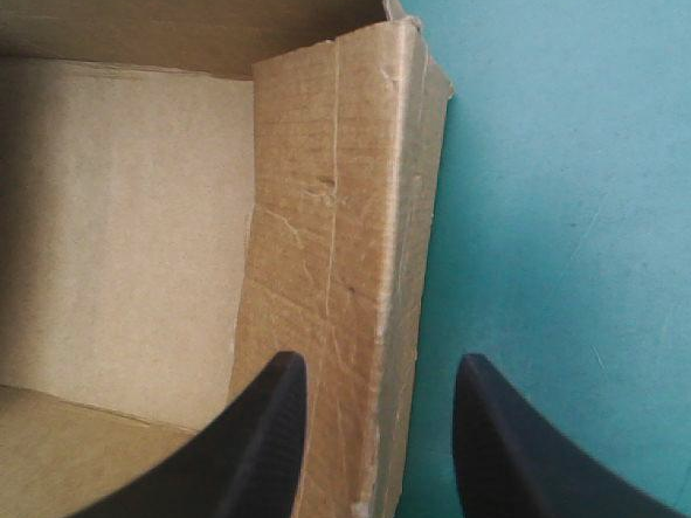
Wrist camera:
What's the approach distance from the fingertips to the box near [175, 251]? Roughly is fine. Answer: 17cm.
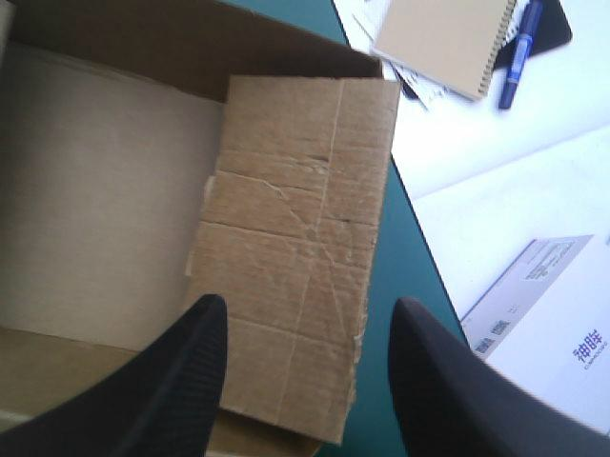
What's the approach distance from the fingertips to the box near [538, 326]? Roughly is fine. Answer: 20cm.
